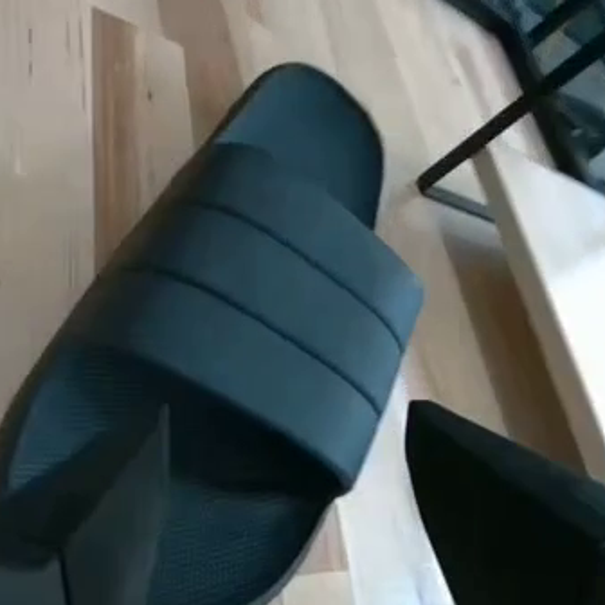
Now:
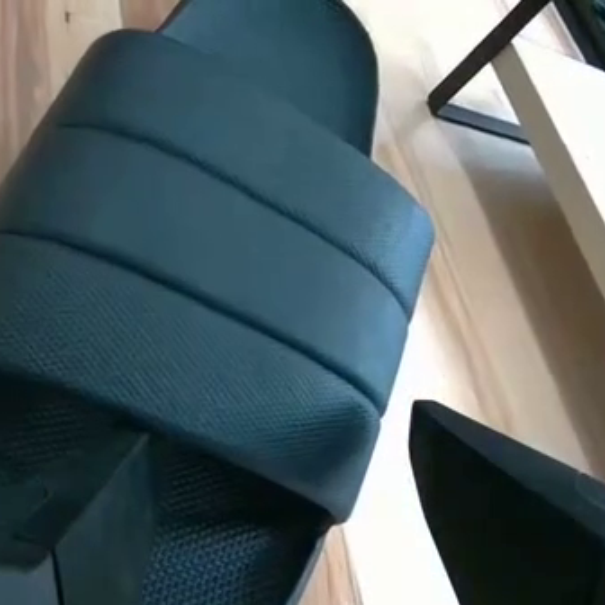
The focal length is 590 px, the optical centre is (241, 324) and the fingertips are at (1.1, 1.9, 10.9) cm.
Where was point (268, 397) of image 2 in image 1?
[315, 392]
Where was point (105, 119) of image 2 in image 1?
[214, 202]
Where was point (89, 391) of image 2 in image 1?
[206, 380]
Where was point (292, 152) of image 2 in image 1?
[332, 232]
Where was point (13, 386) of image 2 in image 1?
[147, 373]
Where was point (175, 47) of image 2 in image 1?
[259, 156]
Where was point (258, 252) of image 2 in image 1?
[312, 298]
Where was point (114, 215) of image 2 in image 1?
[219, 265]
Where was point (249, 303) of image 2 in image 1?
[306, 330]
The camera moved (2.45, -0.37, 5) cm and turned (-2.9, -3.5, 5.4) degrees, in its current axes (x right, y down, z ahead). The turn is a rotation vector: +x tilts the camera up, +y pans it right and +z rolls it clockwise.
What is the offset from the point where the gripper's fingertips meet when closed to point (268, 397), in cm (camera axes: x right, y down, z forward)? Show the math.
Match in image 1: (315, 392)
Lens distortion: small
Without the rotation = (315, 392) rotated by (2.9, 3.5, -5.4) degrees = (356, 353)
Shift in x = 356 - 268 = 88 px
Pixels from centre = 356 - 241 = 115 px
Depth = (focal length * move right - pixels from centre * move ahead) / shift = (590 * 2.45 - 115 * 5) / 88 = (1445.5 - 575) / 88 = 870.5 / 88 = 9.9 cm
Right of the camera = (x - centre x) * depth / focal length = (268 - 241) * 9.9 / 590 = 0.5 cm
Down from the camera = (y - centre y) * depth / focal length = (397 - 324) * 9.9 / 590 = 1.2 cm
Offset = (right, down, depth) - fingertips = (0.5, 1.2, 9.9) - (1.1, 1.9, 10.9) = (-0.6, -0.7, -1.0) cm
Between the fingers? yes
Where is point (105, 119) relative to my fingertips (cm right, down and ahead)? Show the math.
Match in image 1: (214, 202)
Lens distortion: small
Without the rotation = (214, 202) rotated by (2.9, 3.5, -5.4) degrees = (237, 172)
Shift in x = 237 - 105 = 132 px
Pixels from centre = 237 - 241 = -4 px
Depth = (focal length * move right - pixels from centre * move ahead) / shift = (590 * 2.45 - (-4) * 5) / 132 = (1445.5 - (-20)) / 132 = 1465.5 / 132 = 11.1 cm
Right of the camera = (x - centre x) * depth / focal length = (105 - 241) * 11.1 / 590 = -2.6 cm
Down from the camera = (y - centre y) * depth / focal length = (119 - 324) * 11.1 / 590 = -3.9 cm
Offset = (right, down, depth) - fingertips = (-2.6, -3.9, 11.1) - (1.1, 1.9, 10.9) = (-3.7, -5.8, 0.2) cm
Between the fingers? no
